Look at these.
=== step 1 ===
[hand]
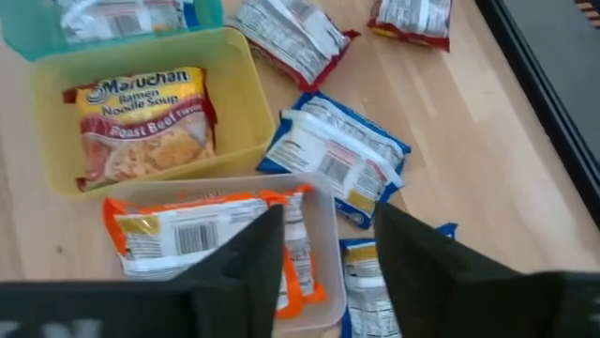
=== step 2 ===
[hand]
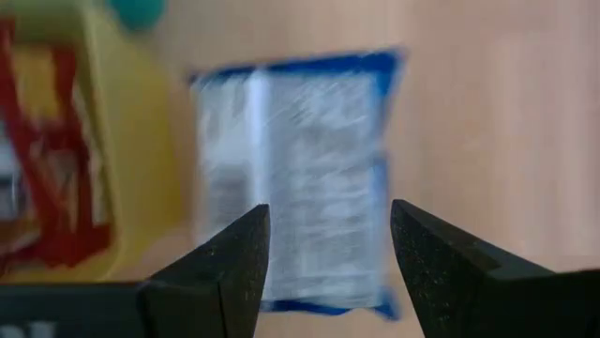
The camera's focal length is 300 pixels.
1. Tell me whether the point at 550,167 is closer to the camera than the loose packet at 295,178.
no
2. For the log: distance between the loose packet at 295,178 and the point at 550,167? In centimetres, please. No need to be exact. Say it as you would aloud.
fifteen centimetres
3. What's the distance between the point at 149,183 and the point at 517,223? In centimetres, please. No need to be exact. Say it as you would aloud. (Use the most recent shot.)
twenty-two centimetres
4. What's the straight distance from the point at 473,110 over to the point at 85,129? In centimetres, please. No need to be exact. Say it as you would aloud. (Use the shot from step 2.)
twenty-three centimetres
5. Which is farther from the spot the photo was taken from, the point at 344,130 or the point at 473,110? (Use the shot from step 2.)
the point at 473,110
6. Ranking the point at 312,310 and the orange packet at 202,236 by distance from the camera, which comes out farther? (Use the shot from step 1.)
the point at 312,310
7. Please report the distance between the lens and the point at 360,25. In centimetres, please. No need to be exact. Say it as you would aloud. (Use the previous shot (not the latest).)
forty-one centimetres
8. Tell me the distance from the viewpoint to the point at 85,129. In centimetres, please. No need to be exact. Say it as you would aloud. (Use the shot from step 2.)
seventeen centimetres
